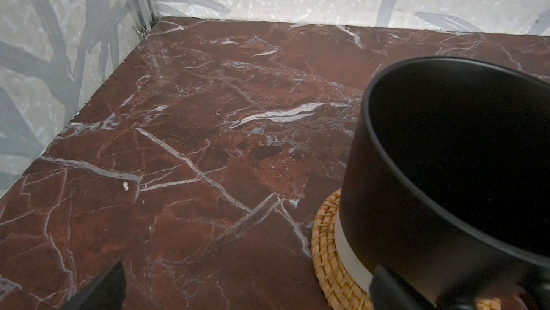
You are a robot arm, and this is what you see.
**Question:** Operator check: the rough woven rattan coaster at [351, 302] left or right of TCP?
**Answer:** Right.

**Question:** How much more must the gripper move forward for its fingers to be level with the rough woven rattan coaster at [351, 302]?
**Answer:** 2.9 cm.

